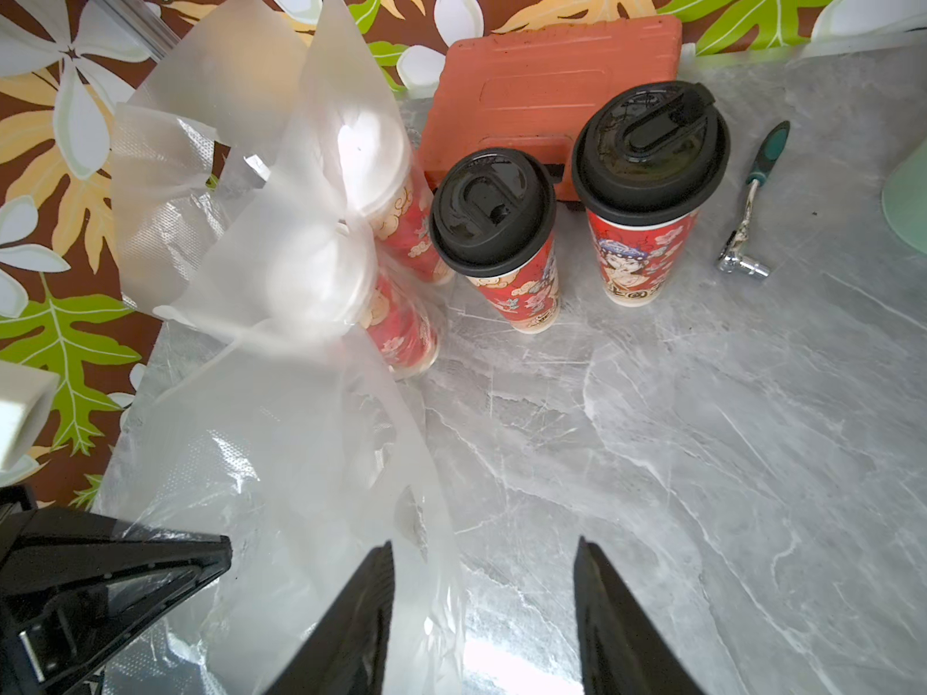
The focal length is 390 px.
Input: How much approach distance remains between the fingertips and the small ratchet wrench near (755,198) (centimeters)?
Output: 33.7 centimeters.
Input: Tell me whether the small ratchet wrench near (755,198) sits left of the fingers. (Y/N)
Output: N.
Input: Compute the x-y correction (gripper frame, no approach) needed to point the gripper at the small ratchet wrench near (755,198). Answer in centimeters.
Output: Right 27.0 centimeters and up 3.9 centimeters.
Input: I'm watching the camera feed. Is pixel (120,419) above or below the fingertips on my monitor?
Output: Above.
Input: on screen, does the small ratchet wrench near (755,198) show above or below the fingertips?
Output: Above.
